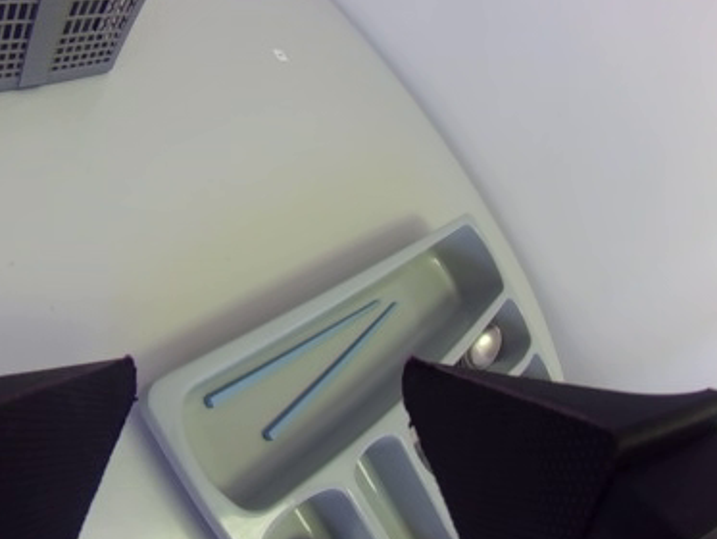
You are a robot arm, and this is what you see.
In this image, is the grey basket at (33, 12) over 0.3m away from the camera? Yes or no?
no
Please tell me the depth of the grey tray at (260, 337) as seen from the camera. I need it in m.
0.220m
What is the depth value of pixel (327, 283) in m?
0.332m
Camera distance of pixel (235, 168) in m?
0.317m
